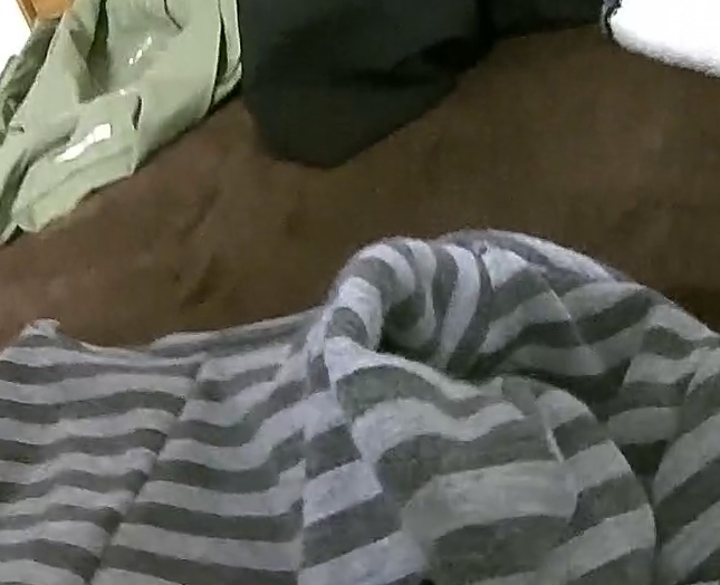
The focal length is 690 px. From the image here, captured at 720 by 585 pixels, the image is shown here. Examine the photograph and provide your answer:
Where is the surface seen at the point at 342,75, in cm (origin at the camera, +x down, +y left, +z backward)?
(-13.6, 1.4, -41.6)

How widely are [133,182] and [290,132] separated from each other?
0.165 meters

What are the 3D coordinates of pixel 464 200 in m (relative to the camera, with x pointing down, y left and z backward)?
(-0.044, -0.048, -0.319)

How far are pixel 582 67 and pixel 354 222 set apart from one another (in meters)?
0.167

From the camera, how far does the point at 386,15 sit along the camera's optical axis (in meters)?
0.393

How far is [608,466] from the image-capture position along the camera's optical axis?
14.3 cm

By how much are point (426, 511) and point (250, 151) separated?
38.8 cm

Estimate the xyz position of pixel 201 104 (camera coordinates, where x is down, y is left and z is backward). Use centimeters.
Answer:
(-15.9, 13.3, -54.8)

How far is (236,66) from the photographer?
0.562 m

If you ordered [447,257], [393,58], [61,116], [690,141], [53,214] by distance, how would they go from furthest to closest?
[61,116], [53,214], [393,58], [690,141], [447,257]

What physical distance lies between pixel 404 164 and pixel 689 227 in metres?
0.164

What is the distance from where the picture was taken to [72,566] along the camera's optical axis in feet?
0.581

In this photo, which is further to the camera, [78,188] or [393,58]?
[78,188]

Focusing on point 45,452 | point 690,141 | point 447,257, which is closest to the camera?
point 447,257

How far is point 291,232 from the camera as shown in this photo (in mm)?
362

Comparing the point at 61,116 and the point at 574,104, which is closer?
the point at 574,104

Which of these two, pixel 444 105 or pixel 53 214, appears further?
pixel 53 214

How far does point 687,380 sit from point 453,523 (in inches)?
3.21

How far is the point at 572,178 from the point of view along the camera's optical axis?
0.981ft

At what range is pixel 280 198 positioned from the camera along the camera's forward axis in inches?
15.54

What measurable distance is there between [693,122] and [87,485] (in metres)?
0.300

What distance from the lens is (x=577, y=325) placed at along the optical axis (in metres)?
0.179

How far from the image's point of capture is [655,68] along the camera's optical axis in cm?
34.6
